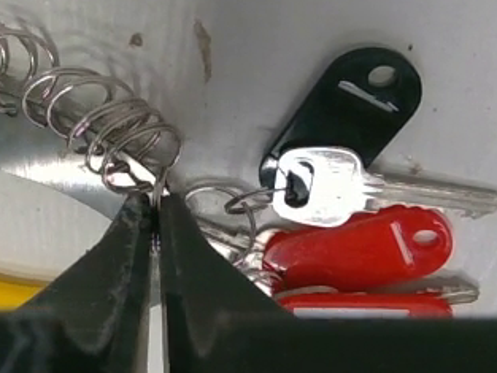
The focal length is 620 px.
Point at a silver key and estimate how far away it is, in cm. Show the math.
Location: (335, 176)
Endpoints: (275, 187), (478, 187)
Size in pixels = 478 − 275 = 203 px
Physical size ≈ 4.7 cm
Depth = focal length × physical size ÷ size in pixels = 620 × 4.7 ÷ 203 = 14.4 cm
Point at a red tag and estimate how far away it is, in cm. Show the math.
Location: (399, 243)
Endpoints: (276, 272), (450, 232)
Size in pixels = √((450 − 276)² + (272 − 232)²) = 179 px
Physical size ≈ 4.6 cm
Depth = focal length × physical size ÷ size in pixels = 620 × 4.6 ÷ 179 = 15.9 cm
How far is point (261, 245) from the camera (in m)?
0.17
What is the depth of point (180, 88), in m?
0.15
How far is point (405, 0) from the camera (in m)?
0.13
